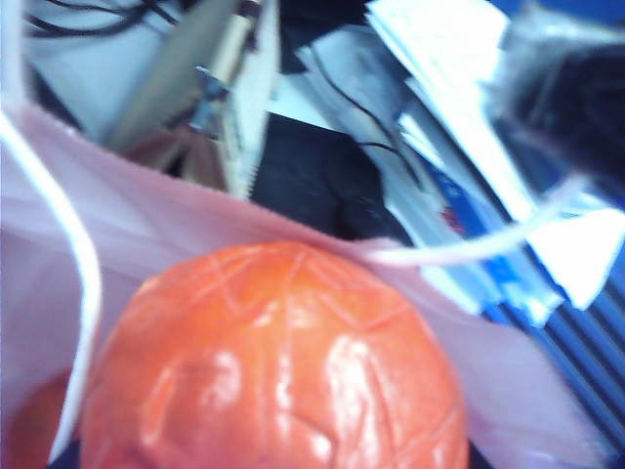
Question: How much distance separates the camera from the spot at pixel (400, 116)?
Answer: 49.4 cm

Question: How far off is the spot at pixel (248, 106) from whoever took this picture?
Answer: 37.2 cm

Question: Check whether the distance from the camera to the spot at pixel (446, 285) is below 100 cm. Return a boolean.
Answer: True

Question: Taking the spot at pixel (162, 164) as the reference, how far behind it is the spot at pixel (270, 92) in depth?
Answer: 13.4 cm

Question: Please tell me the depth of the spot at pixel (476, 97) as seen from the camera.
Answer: 49.6 cm

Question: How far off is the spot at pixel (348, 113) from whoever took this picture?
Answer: 54.6 cm

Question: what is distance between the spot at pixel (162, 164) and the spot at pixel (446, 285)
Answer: 35.1 cm

